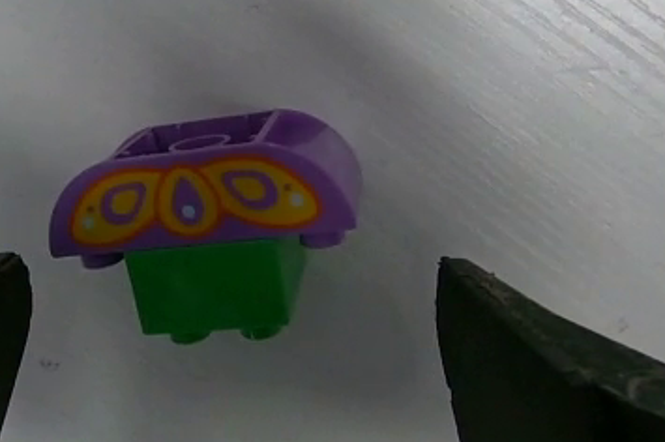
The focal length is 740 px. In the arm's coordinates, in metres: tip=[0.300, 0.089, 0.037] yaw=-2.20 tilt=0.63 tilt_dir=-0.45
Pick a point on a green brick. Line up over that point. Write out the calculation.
Green brick: pixel (192, 291)
Spot straight below the gripper: (229, 273)
Error right in the picture ≈ -0.008 m
Error up in the picture ≈ -0.004 m
Picture right, in the arm's axes = (cos(yaw), sin(yaw)) = (cos(-2.20), sin(-2.20)) = (-0.589, -0.808)
Picture up, in the arm's axes = (-sin(yaw), cos(yaw)) = (0.808, -0.589)
Move = error right × picture right + error up × picture up = -0.008 × (-0.589, -0.808) + (-0.004) × (0.808, -0.589) = (0.001, 0.009) m
New position = tip + move = (0.300, 0.089) + (0.001, 0.009) = (0.301, 0.098) m
Length of the move = √(0.001² + 0.009²) = 0.009 m
Lined up before the move (within 0.02 m)? 0.009 < 0.02, so yes
